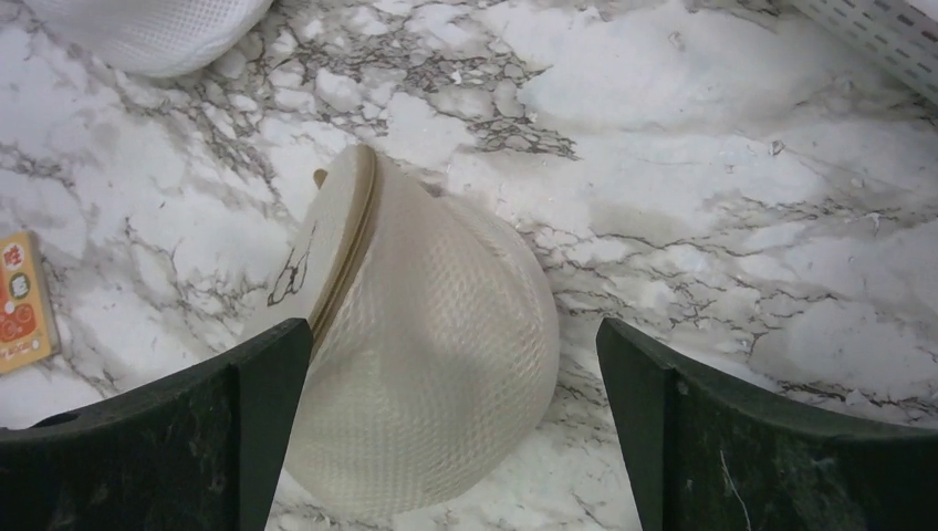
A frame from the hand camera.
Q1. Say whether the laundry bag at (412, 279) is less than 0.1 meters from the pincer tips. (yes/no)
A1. Yes.

